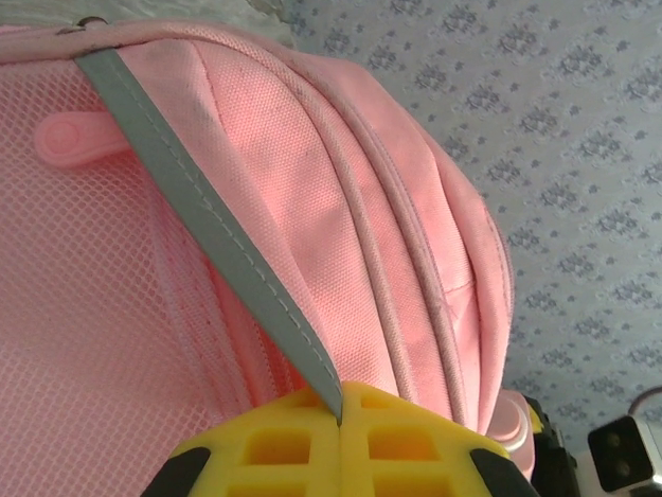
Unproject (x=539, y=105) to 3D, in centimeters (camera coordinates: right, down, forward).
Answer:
(29.7, -20.3, 58.5)

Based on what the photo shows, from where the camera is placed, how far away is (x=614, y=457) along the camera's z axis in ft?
0.880

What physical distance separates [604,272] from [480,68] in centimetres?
36.4

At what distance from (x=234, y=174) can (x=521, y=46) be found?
61.3 centimetres

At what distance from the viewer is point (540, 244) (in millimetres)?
663

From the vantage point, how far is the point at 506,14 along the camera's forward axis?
22.07 inches

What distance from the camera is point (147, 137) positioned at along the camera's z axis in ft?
0.248

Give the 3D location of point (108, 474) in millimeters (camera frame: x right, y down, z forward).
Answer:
(-49, 50, 91)

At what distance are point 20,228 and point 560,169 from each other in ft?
2.180

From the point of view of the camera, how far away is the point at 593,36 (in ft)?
1.721

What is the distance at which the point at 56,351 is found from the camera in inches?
3.69

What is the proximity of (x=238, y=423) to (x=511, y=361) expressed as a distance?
0.808 meters

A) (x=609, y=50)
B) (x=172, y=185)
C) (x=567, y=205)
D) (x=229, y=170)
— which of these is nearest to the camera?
(x=172, y=185)

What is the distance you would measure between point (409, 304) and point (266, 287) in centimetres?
6.6

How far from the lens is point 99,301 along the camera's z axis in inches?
3.74

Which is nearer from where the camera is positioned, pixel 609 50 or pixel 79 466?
pixel 79 466

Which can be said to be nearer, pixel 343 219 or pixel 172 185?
pixel 172 185

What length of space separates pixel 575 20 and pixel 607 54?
6.0cm

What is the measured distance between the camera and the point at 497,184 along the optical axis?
65.9cm

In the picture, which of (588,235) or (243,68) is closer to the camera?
(243,68)

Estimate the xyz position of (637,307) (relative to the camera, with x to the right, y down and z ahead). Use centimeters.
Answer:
(47.1, 9.1, 62.9)

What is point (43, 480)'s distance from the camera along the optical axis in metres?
0.088

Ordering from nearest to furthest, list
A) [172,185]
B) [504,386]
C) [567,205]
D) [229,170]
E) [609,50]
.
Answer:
[172,185] < [229,170] < [609,50] < [567,205] < [504,386]
